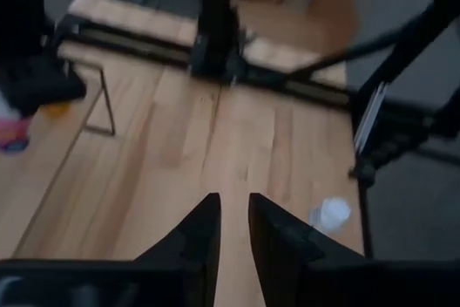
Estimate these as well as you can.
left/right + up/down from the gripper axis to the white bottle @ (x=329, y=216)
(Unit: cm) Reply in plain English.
To center the white bottle @ (x=329, y=216) on the tool axis, the gripper moves 18.6 centimeters right and 19.7 centimeters down.

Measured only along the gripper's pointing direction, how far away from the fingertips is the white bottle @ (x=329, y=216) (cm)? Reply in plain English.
The axial distance from the jaws to the white bottle @ (x=329, y=216) is 31.8 centimeters.

